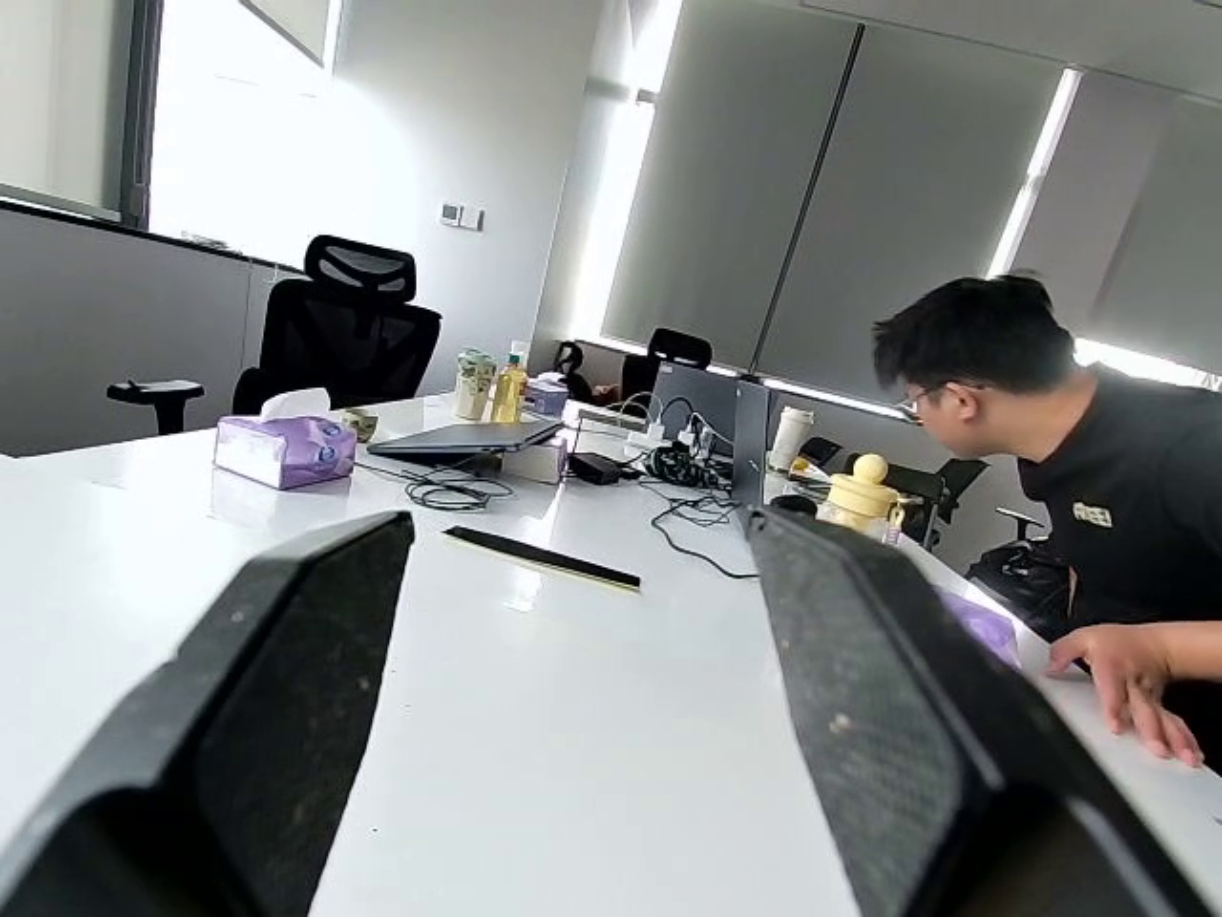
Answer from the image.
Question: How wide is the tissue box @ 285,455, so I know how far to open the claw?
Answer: 84 mm.

